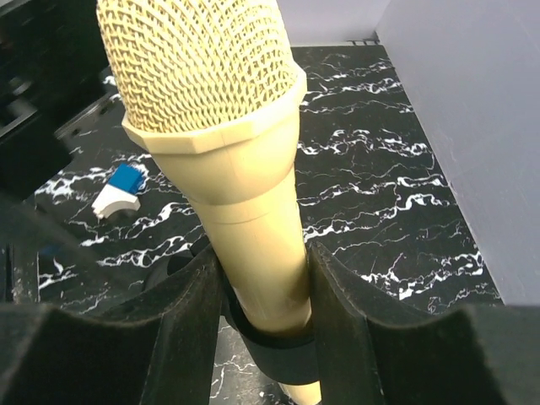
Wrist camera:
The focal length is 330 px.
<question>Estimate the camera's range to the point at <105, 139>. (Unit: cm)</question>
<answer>I'd say 52.8 centimeters.</answer>
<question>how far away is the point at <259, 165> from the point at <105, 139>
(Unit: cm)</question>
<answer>52.5 centimeters or so.</answer>
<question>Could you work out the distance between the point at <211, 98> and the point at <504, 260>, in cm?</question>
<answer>About 65.3 centimeters, straight-line.</answer>
